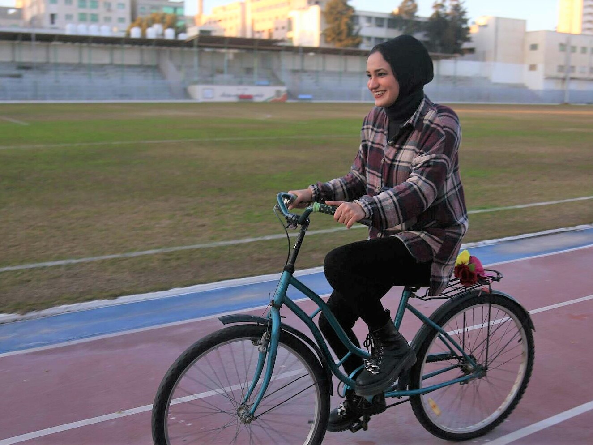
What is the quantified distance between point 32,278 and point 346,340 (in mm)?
4185

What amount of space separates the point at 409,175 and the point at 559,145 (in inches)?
766

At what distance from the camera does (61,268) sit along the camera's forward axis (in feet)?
21.9

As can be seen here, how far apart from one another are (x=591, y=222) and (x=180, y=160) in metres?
9.43

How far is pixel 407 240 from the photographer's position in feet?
9.78

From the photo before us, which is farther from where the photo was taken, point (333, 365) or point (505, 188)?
point (505, 188)

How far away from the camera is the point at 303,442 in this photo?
3.12 m

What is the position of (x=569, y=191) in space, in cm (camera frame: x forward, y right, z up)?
(1165, 479, 54)

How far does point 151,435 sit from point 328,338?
1.12 meters

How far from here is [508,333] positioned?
3539mm

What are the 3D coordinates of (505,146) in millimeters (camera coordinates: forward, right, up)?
(20043, 6281, 2280)

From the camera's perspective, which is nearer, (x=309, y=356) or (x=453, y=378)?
(x=309, y=356)

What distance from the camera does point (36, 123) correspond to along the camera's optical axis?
2627cm

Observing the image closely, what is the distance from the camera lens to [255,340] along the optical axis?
2854mm

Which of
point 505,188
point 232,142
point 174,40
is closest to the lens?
point 505,188

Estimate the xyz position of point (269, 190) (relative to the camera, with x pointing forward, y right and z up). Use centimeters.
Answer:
(1157, -47, 54)

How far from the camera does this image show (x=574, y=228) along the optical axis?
8.46 metres

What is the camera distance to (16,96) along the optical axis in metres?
56.2

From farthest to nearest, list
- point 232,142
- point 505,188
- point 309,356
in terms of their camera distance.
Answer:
1. point 232,142
2. point 505,188
3. point 309,356

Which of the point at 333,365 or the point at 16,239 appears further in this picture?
the point at 16,239

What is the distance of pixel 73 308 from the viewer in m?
5.45

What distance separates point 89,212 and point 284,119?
2394 centimetres

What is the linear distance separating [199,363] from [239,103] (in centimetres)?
5579
